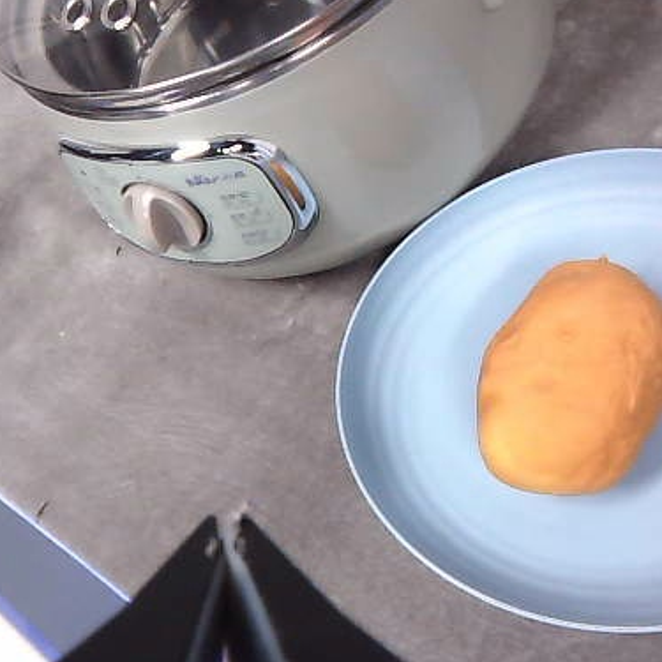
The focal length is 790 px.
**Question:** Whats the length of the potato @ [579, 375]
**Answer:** A ruler laid along the potato @ [579, 375] would read about 3.4 inches.

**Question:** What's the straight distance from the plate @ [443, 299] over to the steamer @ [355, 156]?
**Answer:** The distance from the plate @ [443, 299] to the steamer @ [355, 156] is 3.2 inches.

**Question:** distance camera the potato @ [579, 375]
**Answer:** In this image, the depth of the potato @ [579, 375] is roughly 10.6 inches.

